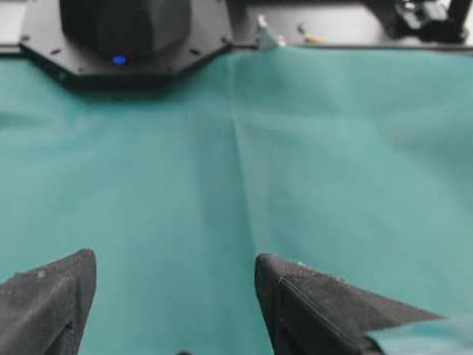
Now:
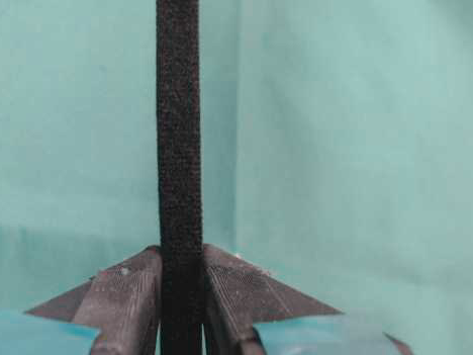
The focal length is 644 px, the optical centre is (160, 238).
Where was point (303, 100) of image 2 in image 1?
[298, 222]
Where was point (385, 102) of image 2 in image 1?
[371, 211]
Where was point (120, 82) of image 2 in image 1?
[142, 237]
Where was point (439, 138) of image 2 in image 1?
[426, 229]
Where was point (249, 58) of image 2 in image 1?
[245, 200]
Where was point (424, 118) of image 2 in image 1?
[409, 217]
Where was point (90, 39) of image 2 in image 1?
[112, 212]
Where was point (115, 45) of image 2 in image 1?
[133, 211]
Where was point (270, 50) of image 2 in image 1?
[262, 191]
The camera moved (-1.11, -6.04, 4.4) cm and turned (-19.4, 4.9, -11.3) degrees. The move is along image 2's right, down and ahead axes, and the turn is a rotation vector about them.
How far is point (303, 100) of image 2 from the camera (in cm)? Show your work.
Match in image 1: (298, 222)
Lens distortion: small
With the camera's turn undone = (298, 222) rotated by (19.4, -4.9, 11.3) degrees = (271, 21)
Shift in y = 21 − 100 = -79 px
Pixels from centre = 21 − 238 = -217 px
Depth = (focal length × move down − pixels from centre × move ahead) ÷ shift = (644 × (-6.04) − (-217) × 4.4) ÷ (-79) = (-3889.76 − (-954.8)) ÷ (-79) = -2934.96 ÷ (-79) = 37.2 cm
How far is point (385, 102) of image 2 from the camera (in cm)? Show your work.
Match in image 1: (371, 211)
Lens distortion: small
With the camera's turn undone = (371, 211) rotated by (19.4, -4.9, 11.3) degrees = (346, 25)
Shift in y = 25 − 102 = -77 px
Pixels from centre = 25 − 238 = -213 px
Depth = (focal length × move down − pixels from centre × move ahead) ÷ shift = (644 × (-6.04) − (-213) × 4.4) ÷ (-77) = (-3889.76 − (-937.2)) ÷ (-77) = -2952.56 ÷ (-77) = 38.3 cm
